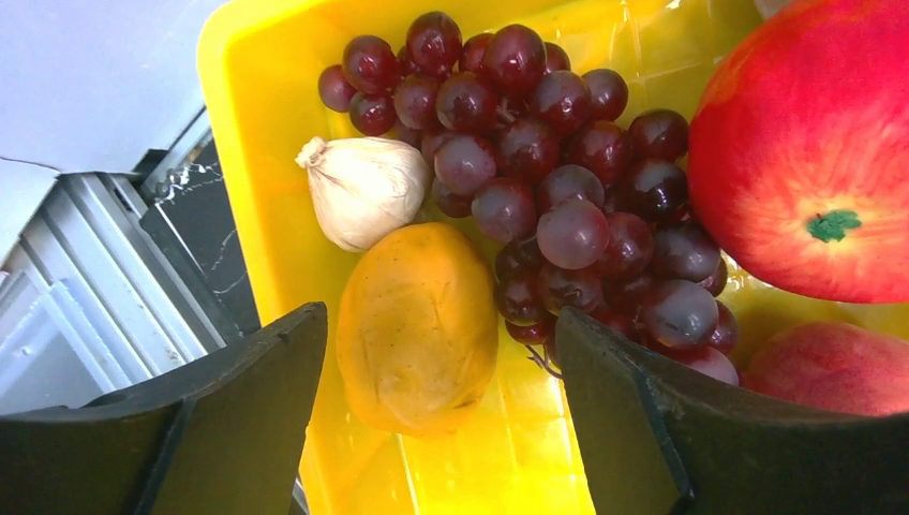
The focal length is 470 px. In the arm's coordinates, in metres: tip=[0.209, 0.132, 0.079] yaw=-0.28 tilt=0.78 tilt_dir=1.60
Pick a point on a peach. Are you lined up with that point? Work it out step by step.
Peach: at (831, 365)
Going straight down, the gripper lands at: (446, 311)
Offset right in the picture ≈ 0.115 m
Offset up in the picture ≈ -0.009 m
Picture right, in the arm's axes = (cos(yaw), sin(yaw)) = (cos(-0.28), sin(-0.28)) = (0.961, -0.276)
Picture up, in the arm's axes = (-sin(yaw), cos(yaw)) = (0.276, 0.961)
Move = offset right · picture right + offset up · picture up = 0.115 · (0.961, -0.276) + (-0.009) · (0.276, 0.961) = (0.108, -0.040) m
Target = tip + move = (0.209, 0.132) + (0.108, -0.040) = (0.317, 0.092) m
Length of the move = √(0.108² + (-0.040)²) = 0.115 m
Lined up (within 0.02 m)? 0.115 ≥ 0.02, so no
